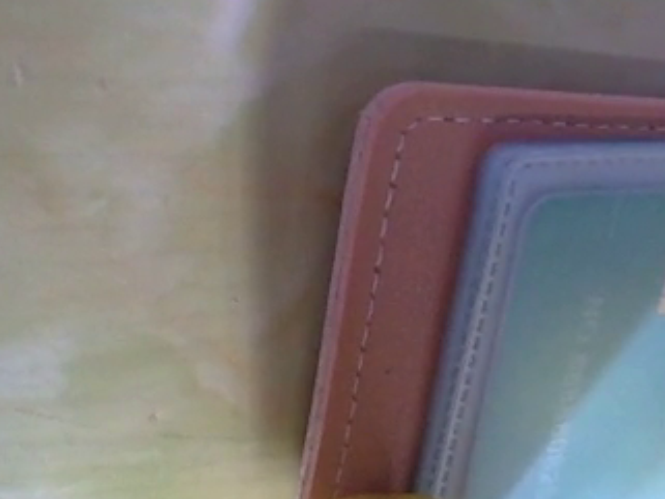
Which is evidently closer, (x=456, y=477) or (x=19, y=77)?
(x=19, y=77)

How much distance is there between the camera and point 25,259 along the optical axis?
0.07m

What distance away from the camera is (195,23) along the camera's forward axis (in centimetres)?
6.8

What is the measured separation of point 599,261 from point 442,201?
0.02 metres

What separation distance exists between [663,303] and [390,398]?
0.115 ft

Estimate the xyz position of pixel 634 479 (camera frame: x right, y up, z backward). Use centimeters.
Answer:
(4.0, -3.0, -10.5)

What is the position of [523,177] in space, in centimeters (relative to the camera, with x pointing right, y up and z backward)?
(1.9, 0.7, -7.8)

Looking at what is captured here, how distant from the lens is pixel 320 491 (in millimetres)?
89

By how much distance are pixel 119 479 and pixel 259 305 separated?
0.02 meters

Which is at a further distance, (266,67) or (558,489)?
(558,489)

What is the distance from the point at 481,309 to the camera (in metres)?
0.08

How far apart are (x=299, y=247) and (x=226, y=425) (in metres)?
0.02

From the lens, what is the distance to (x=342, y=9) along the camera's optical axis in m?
0.07

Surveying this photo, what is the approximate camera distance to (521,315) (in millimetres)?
85

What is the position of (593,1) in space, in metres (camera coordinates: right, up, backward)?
(0.028, 0.027, -0.085)

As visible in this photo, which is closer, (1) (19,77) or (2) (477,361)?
(1) (19,77)

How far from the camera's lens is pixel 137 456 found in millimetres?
82

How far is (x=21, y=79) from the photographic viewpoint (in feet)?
0.21

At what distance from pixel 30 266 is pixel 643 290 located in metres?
0.07

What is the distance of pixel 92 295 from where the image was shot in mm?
74
